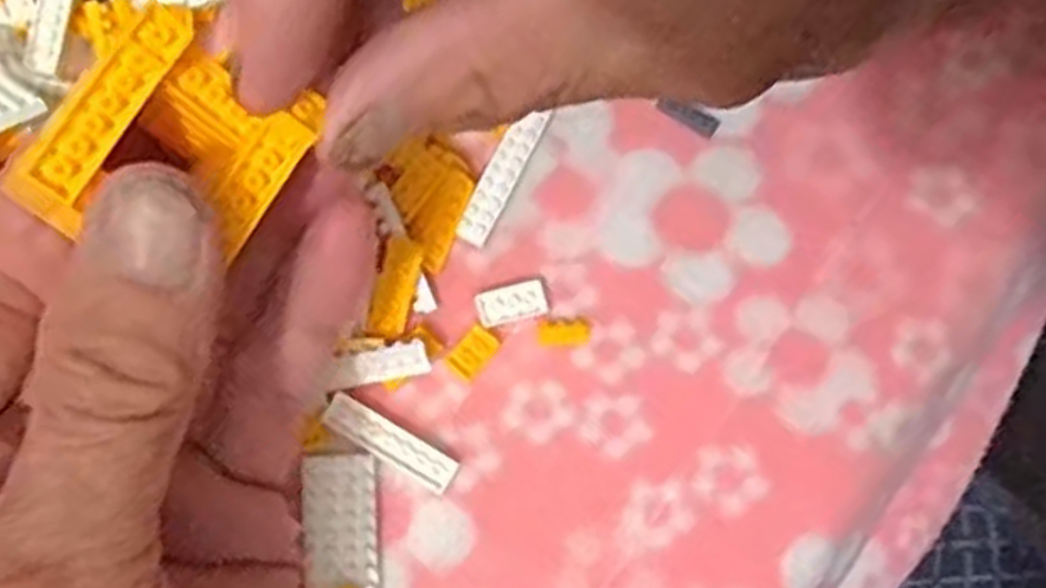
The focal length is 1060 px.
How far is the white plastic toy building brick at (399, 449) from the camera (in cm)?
24.0
